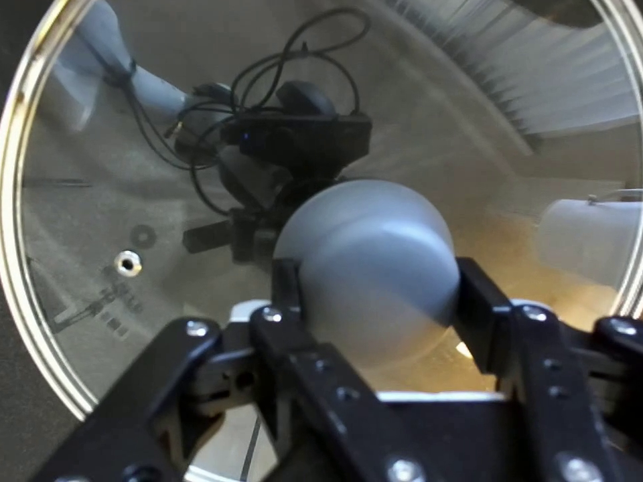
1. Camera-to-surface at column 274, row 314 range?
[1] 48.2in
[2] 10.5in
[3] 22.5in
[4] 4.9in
4
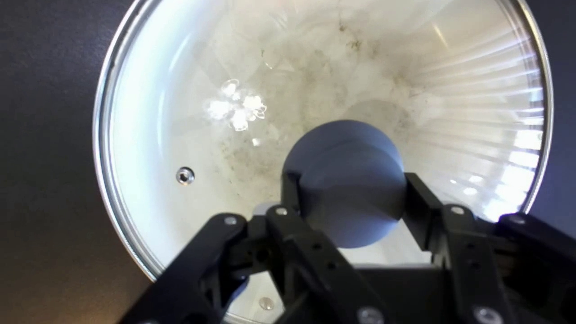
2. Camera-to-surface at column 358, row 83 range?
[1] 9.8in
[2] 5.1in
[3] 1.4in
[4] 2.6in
1
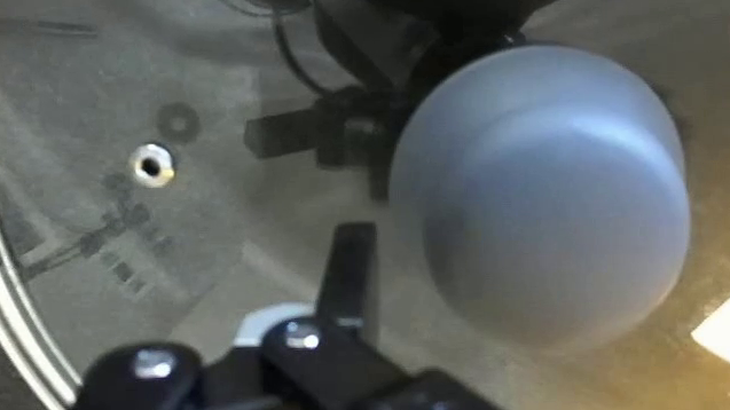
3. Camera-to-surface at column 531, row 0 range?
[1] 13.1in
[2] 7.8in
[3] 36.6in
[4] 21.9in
2
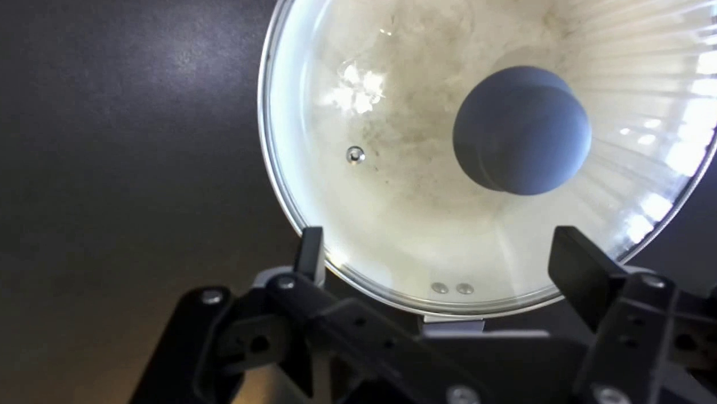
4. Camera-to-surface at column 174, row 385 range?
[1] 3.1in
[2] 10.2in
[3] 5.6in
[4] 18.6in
1
